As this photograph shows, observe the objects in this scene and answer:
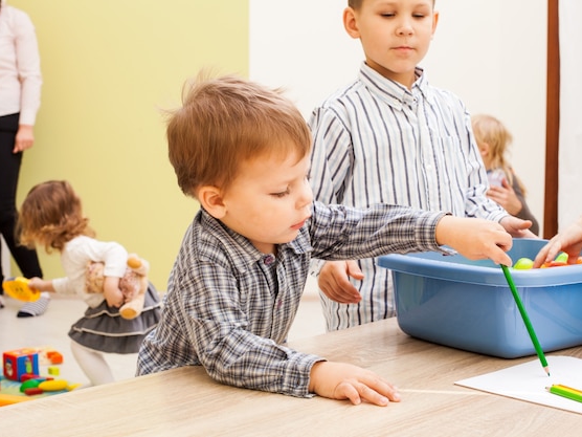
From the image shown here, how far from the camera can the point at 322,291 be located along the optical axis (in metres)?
1.23

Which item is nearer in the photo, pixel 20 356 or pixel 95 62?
pixel 20 356

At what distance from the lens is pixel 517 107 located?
348cm

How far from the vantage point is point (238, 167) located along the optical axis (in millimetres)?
896

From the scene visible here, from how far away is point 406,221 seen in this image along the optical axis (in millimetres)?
1014

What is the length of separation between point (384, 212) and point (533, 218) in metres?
1.87

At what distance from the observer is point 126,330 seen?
2470 millimetres

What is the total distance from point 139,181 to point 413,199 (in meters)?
2.66

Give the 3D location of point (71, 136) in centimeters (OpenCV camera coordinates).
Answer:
(-107, -40, 399)

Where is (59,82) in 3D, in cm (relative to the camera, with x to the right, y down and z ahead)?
(-114, -67, 401)

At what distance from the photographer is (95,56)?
3928mm

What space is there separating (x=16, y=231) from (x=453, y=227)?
9.24ft

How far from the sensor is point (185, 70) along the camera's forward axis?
3.84m

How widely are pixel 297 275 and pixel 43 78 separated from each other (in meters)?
3.33

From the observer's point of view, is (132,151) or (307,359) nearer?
(307,359)

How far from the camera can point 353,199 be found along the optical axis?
1.39 m

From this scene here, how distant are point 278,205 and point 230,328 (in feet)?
0.47

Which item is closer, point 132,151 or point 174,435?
point 174,435

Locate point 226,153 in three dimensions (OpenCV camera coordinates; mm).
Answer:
(-70, -71, 893)

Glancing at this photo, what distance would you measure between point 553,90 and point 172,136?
1798 mm

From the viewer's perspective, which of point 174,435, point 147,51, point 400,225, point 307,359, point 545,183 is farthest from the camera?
point 147,51

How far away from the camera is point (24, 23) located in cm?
376

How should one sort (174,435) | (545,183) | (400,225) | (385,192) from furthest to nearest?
(545,183), (385,192), (400,225), (174,435)
